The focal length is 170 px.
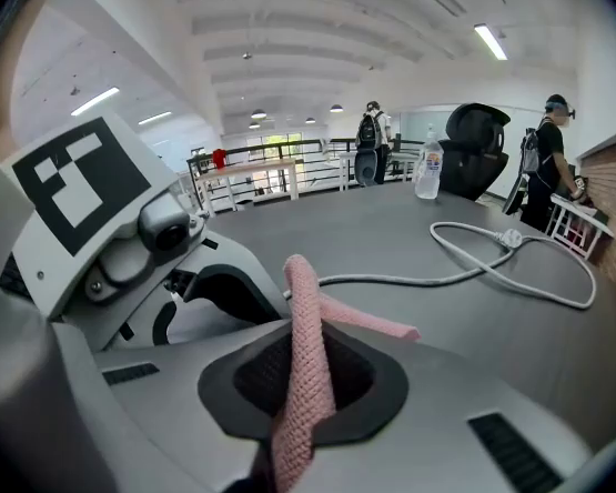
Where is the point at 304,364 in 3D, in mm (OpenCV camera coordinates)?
(-2, 59, 74)

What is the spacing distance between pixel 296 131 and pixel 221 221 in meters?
5.262

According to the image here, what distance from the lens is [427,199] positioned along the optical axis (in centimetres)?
44.3

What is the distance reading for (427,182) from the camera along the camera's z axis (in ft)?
1.381

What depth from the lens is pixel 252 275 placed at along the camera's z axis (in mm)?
124

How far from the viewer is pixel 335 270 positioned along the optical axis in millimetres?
221

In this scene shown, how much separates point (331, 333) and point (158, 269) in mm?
107

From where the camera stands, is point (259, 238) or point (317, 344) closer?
point (317, 344)

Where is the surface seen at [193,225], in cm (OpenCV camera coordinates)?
(-7.6, -1.3, 9.8)

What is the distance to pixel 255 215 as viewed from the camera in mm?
411

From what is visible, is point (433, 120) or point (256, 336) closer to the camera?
point (256, 336)

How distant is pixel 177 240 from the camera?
0.084 meters

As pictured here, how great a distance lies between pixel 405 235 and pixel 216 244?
0.296 m

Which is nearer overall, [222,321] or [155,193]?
[155,193]

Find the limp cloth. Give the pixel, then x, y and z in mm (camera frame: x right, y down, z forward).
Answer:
(304, 319), at (-2, 41, 90)

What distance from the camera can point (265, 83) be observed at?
330.8 cm

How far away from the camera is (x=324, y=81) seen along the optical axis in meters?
3.452

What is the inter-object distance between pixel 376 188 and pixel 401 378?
0.627m
